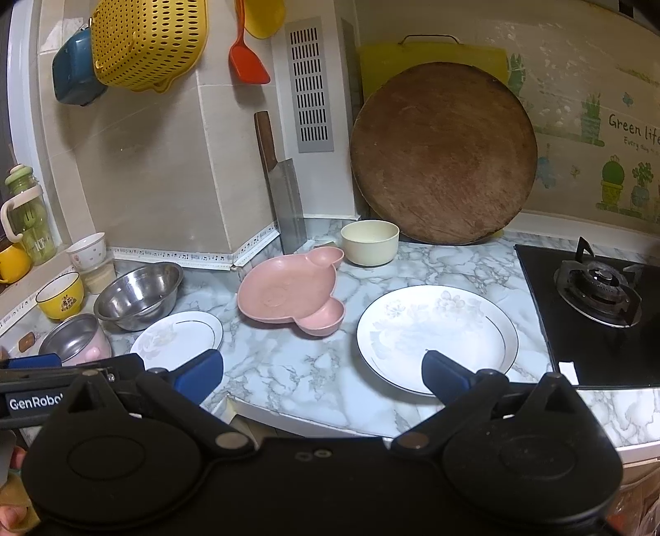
Input: How much farther from the camera is pixel [375, 195] than the pink bear-shaped dish near [289, 291], in inches?
Output: 3.1
Input: What is the distance between the camera and the larger white plate near [437, 336], in inches?
Output: 14.5
Input: Depth reading at the small white plate near [177, 336], in inches?
Output: 16.6
Input: Report the depth value at the steel bowl near [139, 291]. Answer in inches.
Output: 20.6
Input: What is the distance between the round wooden board near [444, 153] and the yellow bowl near [61, 295], measured point to point, in inches?
Output: 31.4
